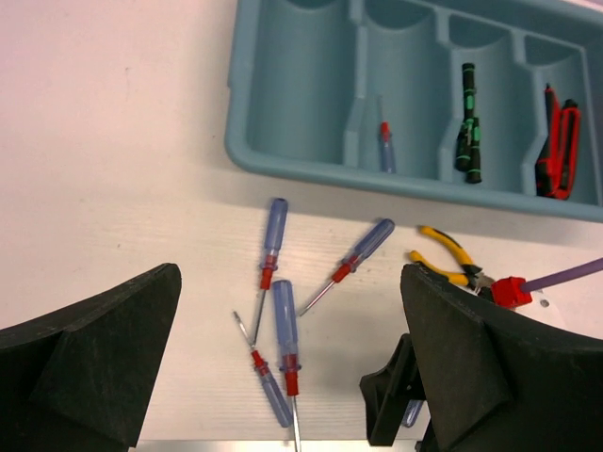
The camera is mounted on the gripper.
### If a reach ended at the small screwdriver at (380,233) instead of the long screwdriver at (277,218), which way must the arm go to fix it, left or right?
Left.

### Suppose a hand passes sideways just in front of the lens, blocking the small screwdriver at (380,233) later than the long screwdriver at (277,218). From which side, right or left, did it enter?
Left.

